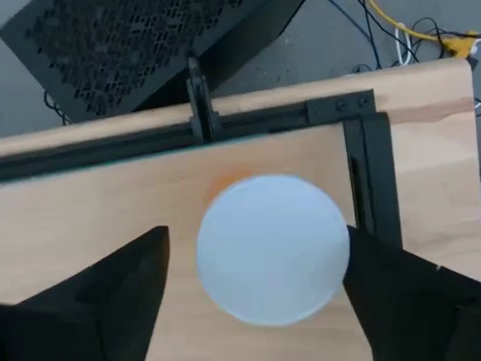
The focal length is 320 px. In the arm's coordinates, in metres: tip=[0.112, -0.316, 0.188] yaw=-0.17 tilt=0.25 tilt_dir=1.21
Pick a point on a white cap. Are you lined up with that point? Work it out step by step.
White cap: pixel (273, 247)
Where the gripper would land: (251, 236)
Gap right in the picture ~ 0.002 m
Gap up in the picture ~ 0.003 m
Picture right, in the arm's axes = (cos(yaw), sin(yaw)) = (cos(-0.17), sin(-0.17)) = (0.986, -0.169)
Picture up, in the arm's axes = (-sin(yaw), cos(yaw)) = (0.169, 0.986)
Move = gap right * picture right + gap up * picture up = 0.002 * (0.986, -0.169) + 0.003 * (0.169, 0.986) = (0.002, 0.003) m
New position = tip + move = (0.112, -0.316) + (0.002, 0.003) = (0.114, -0.313) m
Length of the move = sqrt(0.002**2 + 0.003**2) = 0.004 m
Lined up (within 0.02 m)? 0.004 < 0.02, so yes
